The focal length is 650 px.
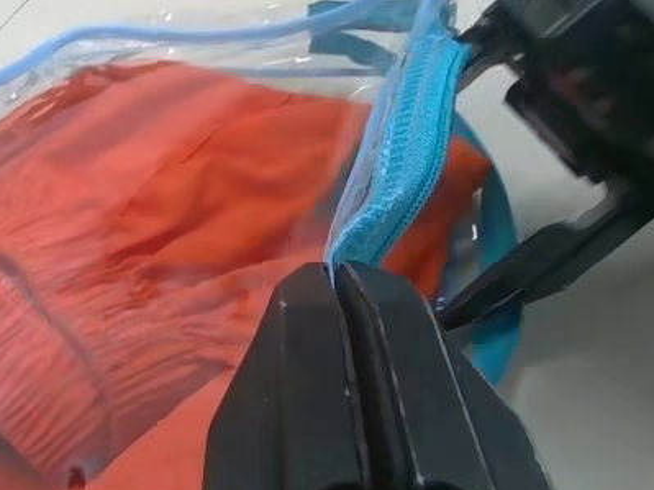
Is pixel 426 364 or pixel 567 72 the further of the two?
pixel 567 72

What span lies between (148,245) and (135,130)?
54 mm

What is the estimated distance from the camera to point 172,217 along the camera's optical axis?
0.610 ft

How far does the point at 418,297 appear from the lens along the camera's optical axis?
0.08 m

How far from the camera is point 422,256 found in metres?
0.20

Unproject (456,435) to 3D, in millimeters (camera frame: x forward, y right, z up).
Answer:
(61, 12, -18)

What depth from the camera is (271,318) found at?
74 mm

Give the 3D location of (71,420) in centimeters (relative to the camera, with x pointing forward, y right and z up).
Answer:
(14.4, -5.9, -4.1)

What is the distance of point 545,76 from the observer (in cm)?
17.3

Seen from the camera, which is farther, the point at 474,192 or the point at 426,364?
the point at 474,192

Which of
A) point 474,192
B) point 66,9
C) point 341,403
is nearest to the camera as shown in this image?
point 341,403

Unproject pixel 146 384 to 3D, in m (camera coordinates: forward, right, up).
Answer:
(0.149, -0.043, -0.033)

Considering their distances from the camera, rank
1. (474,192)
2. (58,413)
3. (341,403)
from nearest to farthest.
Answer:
(341,403) < (58,413) < (474,192)

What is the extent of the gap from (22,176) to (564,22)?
6.26 inches

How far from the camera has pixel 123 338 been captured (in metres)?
0.15

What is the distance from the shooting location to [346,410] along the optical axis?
0.06 metres

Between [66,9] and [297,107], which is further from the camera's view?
[66,9]

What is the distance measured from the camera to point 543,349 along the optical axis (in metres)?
0.20

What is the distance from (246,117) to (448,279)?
8.7 centimetres

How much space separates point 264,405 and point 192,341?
0.325 ft

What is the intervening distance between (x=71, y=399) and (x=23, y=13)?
0.995ft

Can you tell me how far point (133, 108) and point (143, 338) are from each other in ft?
0.32

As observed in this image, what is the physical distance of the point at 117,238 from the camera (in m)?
0.18
